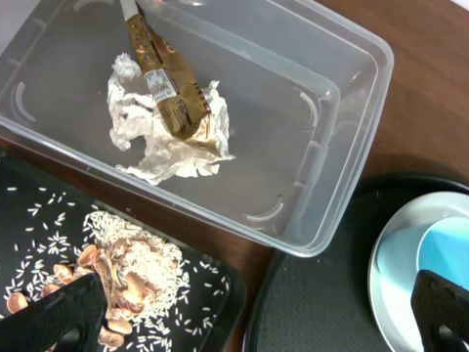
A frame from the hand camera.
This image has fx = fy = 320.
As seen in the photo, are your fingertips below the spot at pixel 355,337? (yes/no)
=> No.
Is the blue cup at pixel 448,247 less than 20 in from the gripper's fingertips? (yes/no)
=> Yes.
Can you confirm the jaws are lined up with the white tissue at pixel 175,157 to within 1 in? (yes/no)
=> No.
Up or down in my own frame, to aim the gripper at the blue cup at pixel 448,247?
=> In gripper coordinates, the vertical direction toward the blue cup at pixel 448,247 is down.
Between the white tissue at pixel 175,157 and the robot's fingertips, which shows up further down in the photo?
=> The robot's fingertips are further down in the photo.
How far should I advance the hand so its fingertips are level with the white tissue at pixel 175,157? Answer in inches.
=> It's 7 in.
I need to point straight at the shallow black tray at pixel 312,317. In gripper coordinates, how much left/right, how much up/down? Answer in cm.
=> Aligning the claw with the shallow black tray at pixel 312,317 in the gripper's own frame takes 5 cm right and 19 cm down.
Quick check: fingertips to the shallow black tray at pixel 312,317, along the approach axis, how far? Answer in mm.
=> That'd be 145 mm.
